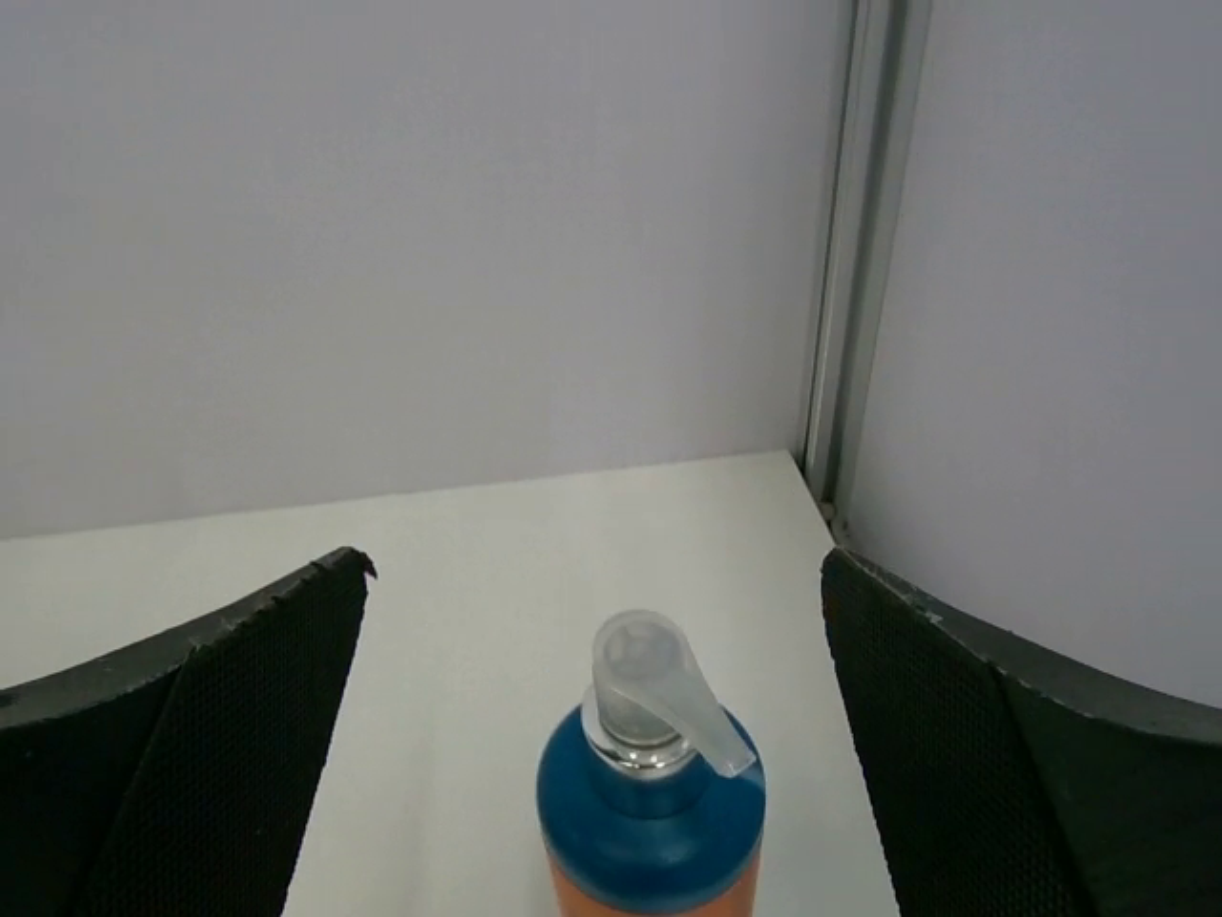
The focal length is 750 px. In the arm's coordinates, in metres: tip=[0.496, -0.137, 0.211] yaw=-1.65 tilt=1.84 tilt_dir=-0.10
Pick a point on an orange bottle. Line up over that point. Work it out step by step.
Orange bottle: pixel (652, 774)
Where the gripper would land: (600, 646)
Offset right in the picture: about 0.009 m
Offset up in the picture: about -0.017 m
Picture right, in the arm's axes = (cos(yaw), sin(yaw)) = (cos(-1.65), sin(-1.65)) = (-0.079, -0.997)
Picture up, in the arm's axes = (-sin(yaw), cos(yaw)) = (0.997, -0.079)
Move = offset right * picture right + offset up * picture up = 0.009 * (-0.079, -0.997) + (-0.017) * (0.997, -0.079) = (-0.018, -0.008) m
Goal = tip + move = (0.496, -0.137) + (-0.018, -0.008) = (0.478, -0.145) m
Length of the move = sqrt((-0.018)^2 + (-0.008)^2) = 0.01970 m
Lined up to begin with (within 0.02 m)? 0.01970 < 0.02, so yes
